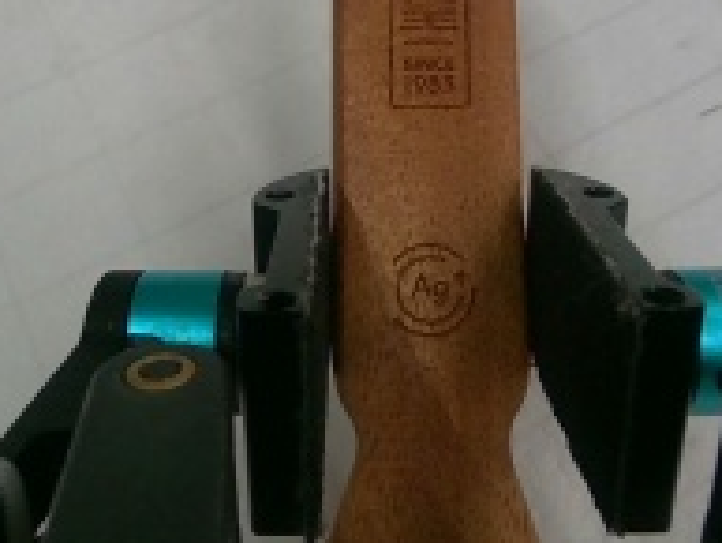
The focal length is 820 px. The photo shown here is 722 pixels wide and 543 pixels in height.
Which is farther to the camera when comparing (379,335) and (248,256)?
(248,256)

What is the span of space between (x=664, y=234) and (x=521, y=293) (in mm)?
63

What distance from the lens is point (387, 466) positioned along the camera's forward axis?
8.7 cm

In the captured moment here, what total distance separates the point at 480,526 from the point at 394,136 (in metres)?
0.04

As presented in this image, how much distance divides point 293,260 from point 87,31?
104mm

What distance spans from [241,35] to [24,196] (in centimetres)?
5.1

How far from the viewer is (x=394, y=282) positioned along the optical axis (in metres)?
0.09

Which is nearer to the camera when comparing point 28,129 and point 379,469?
point 379,469

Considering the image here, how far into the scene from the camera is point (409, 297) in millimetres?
89

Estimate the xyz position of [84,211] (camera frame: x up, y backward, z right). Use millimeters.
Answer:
(11, -145, -50)

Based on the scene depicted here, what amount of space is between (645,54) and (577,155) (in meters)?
0.03

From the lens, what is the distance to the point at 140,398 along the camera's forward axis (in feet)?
0.21

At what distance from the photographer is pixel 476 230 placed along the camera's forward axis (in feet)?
0.29

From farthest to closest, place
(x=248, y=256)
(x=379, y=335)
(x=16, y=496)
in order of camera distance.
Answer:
(x=248, y=256), (x=379, y=335), (x=16, y=496)

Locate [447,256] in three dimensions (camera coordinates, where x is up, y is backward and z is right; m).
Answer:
(0.002, -0.089, 0.009)

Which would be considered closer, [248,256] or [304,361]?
[304,361]

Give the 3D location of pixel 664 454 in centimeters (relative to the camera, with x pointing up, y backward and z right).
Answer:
(-1.6, -7.4, 2.7)

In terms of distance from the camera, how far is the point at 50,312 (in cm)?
13.9

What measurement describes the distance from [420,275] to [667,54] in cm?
9.3

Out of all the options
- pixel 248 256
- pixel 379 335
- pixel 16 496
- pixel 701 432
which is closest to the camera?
pixel 16 496

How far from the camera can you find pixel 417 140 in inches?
3.55

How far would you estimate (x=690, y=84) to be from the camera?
151 millimetres

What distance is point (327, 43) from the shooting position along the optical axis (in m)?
0.15
